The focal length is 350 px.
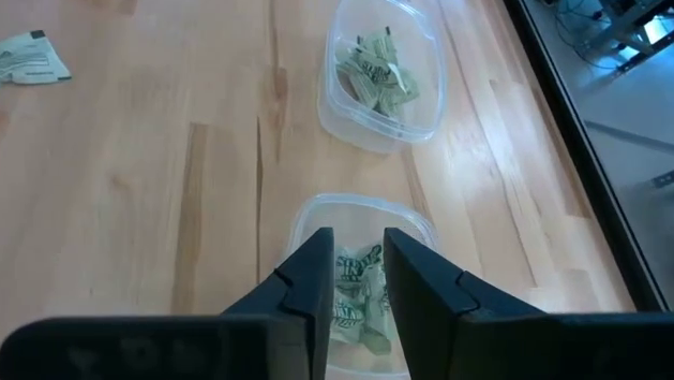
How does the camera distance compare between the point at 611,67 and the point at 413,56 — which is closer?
the point at 413,56

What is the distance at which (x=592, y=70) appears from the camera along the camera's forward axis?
2655 millimetres

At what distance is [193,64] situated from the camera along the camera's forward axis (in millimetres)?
239

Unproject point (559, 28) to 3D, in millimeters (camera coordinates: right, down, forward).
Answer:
(1793, -1297, 2785)

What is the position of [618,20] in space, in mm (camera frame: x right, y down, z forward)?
(2311, -1383, 2847)

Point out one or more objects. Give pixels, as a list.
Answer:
- clear bin (313, 210)

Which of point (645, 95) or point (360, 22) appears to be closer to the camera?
point (360, 22)

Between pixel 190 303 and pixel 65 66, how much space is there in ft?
0.518

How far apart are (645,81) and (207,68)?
3885 millimetres

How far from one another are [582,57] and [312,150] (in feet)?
10.690

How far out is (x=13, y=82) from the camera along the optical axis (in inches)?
7.34

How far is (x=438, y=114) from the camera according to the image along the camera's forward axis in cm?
25.8

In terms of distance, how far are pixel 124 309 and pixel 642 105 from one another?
3.587m

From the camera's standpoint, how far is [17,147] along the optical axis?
0.175 m

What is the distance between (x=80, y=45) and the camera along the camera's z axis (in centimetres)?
21.1

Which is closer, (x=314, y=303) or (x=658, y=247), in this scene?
(x=314, y=303)

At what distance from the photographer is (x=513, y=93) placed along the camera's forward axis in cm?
40.3

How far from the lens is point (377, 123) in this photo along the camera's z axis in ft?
0.744
